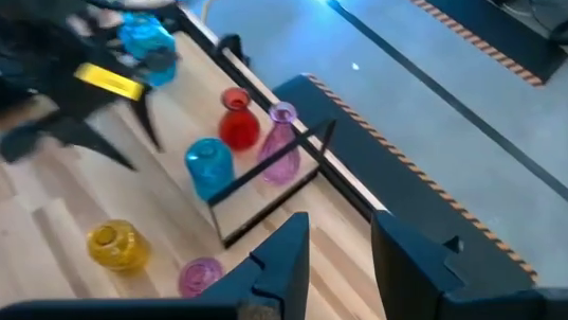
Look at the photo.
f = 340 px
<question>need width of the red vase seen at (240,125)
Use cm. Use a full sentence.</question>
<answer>The width of the red vase seen at (240,125) is 5.3 cm.</answer>
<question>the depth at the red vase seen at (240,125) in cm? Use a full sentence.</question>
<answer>The depth of the red vase seen at (240,125) is 52.6 cm.</answer>
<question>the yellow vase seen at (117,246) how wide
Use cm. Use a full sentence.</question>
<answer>The width of the yellow vase seen at (117,246) is 7.8 cm.</answer>
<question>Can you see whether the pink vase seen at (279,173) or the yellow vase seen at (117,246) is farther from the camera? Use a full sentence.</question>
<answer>Depth comparison of the pink vase seen at (279,173) and the yellow vase seen at (117,246): the farther is the pink vase.</answer>
